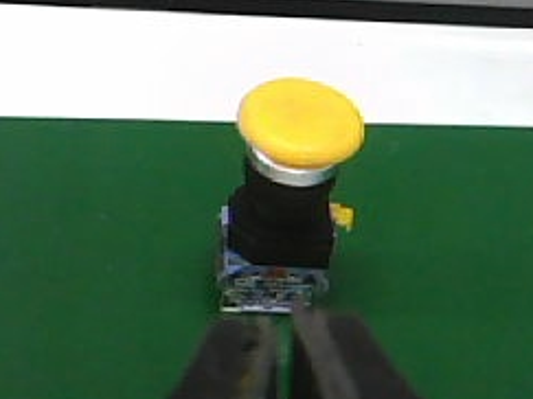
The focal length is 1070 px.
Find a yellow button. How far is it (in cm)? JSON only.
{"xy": [299, 121], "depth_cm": 31.5}
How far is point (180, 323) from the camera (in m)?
0.344
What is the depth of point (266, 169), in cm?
31.8
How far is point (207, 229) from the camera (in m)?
0.379
